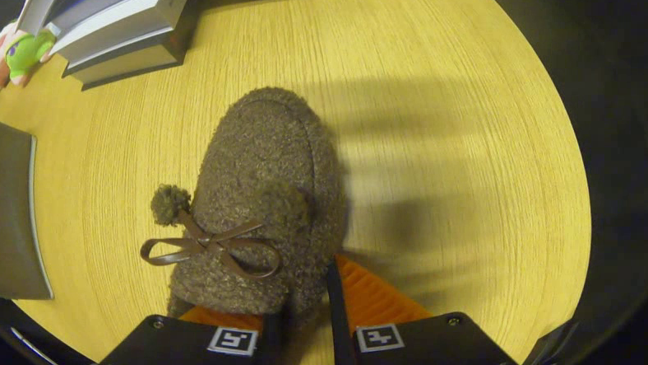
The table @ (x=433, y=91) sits 19.1 cm from the camera.
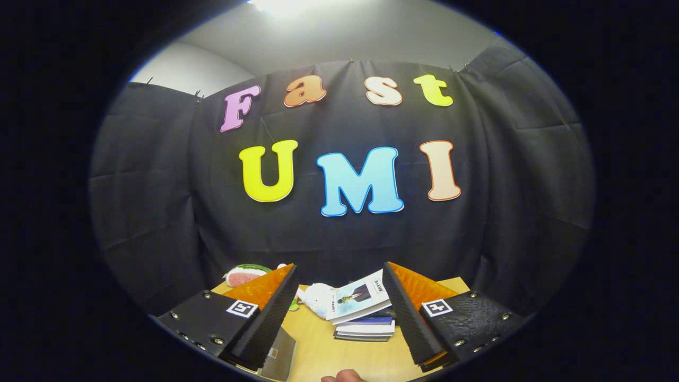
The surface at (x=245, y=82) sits 81.2 cm from the camera.
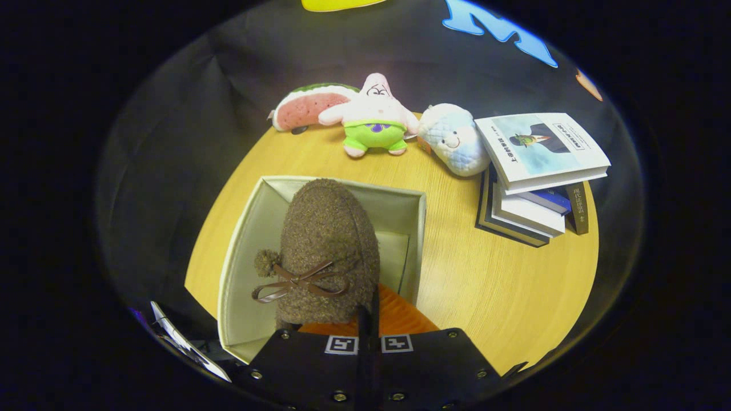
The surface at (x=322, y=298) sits 9.9 cm from the camera.
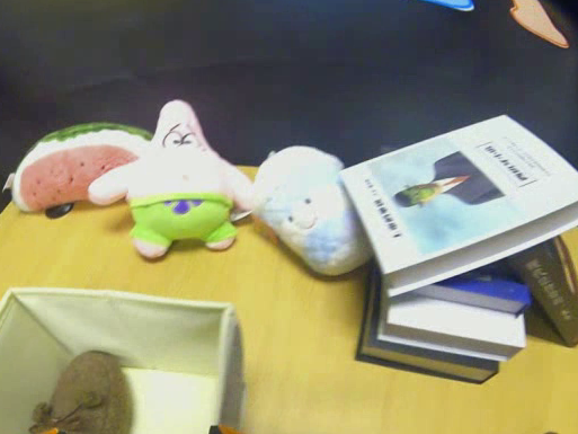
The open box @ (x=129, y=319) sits 25.1 cm from the camera.
